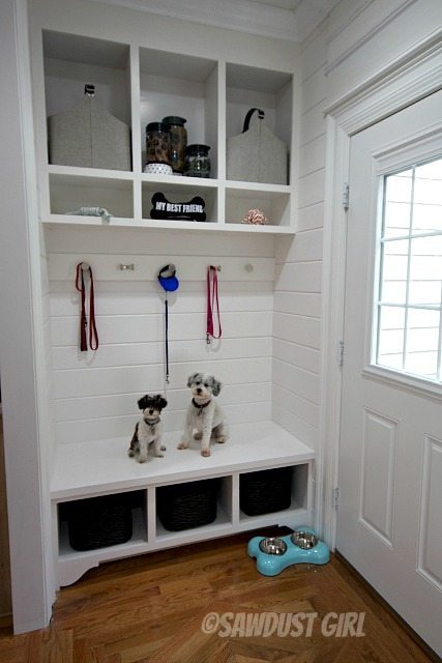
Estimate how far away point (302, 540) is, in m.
2.03
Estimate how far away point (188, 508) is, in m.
2.02
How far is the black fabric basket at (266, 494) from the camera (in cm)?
214.7
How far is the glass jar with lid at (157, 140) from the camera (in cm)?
199.2
